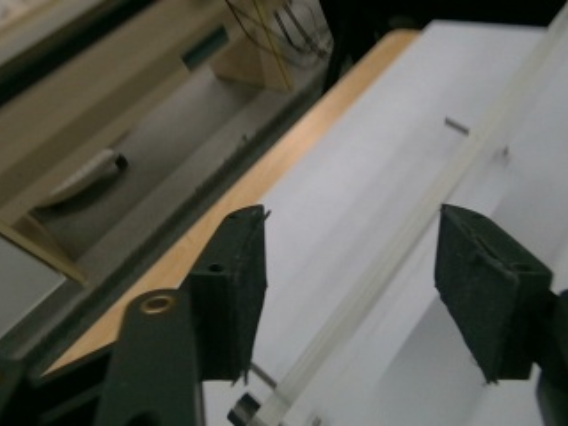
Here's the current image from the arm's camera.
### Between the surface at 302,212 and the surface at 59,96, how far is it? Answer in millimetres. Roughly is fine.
Roughly 1091 millimeters.

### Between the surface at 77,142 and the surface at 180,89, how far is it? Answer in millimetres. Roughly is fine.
Roughly 990 millimeters.

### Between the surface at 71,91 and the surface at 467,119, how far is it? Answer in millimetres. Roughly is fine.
Roughly 1192 millimeters.

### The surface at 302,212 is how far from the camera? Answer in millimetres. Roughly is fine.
Roughly 427 millimeters.

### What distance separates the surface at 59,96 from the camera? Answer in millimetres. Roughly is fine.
Roughly 1198 millimeters.

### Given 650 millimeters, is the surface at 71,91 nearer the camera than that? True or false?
False.

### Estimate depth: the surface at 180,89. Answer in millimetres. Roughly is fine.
Roughly 2160 millimeters.

